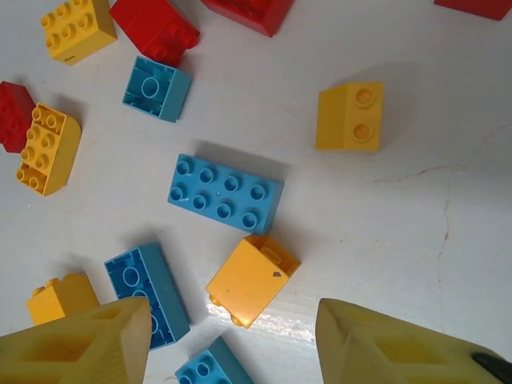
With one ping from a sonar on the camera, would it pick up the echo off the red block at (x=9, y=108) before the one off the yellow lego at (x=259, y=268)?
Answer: no
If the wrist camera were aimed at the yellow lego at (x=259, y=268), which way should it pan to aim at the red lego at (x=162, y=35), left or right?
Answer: left
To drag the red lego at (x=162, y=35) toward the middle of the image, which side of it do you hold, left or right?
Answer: right
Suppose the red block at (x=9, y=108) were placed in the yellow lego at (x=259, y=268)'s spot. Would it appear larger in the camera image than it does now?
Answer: yes
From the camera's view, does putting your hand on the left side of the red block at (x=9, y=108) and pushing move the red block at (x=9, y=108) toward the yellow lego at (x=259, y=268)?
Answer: yes
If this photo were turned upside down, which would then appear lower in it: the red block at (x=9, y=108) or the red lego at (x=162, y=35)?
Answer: the red lego
